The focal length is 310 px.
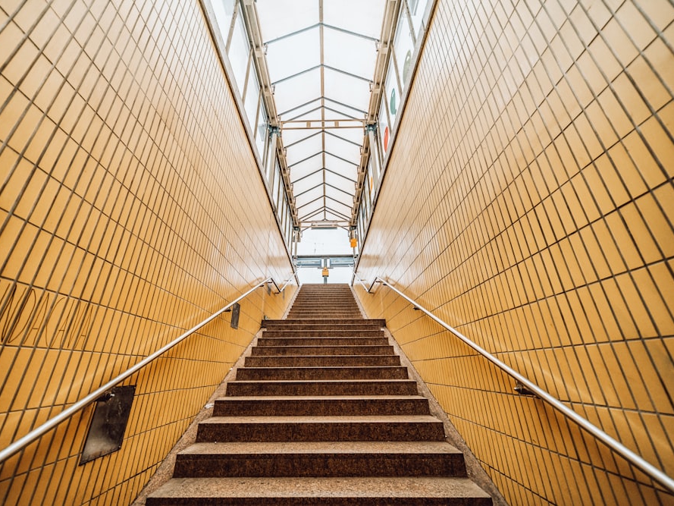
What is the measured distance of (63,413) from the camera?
3.52 ft

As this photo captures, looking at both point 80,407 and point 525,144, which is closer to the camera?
point 80,407

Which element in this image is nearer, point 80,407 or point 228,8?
point 80,407

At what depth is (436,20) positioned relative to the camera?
288 centimetres

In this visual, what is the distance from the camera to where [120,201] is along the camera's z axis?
5.03ft

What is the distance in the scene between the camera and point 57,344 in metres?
1.19

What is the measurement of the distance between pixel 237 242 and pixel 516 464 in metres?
3.13

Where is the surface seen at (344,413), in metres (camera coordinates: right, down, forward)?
(0.05, 1.29, 2.47)

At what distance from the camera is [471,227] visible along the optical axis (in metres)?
2.08

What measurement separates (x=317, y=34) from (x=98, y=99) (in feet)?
16.3

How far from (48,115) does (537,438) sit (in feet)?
8.31

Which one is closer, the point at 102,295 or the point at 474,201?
the point at 102,295

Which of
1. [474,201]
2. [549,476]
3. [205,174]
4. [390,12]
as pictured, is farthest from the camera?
[390,12]

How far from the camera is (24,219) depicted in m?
1.06

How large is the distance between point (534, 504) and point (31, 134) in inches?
105

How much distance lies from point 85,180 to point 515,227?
207cm

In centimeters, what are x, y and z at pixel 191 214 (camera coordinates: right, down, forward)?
(-114, -30, 233)

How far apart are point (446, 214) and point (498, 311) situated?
950 mm

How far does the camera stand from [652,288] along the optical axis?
102cm

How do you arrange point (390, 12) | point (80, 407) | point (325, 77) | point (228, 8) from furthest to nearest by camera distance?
1. point (325, 77)
2. point (390, 12)
3. point (228, 8)
4. point (80, 407)

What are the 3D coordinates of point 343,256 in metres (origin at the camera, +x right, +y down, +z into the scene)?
(0.23, 0.17, 13.82)

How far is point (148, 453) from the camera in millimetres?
1767

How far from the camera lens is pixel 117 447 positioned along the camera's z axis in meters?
1.50
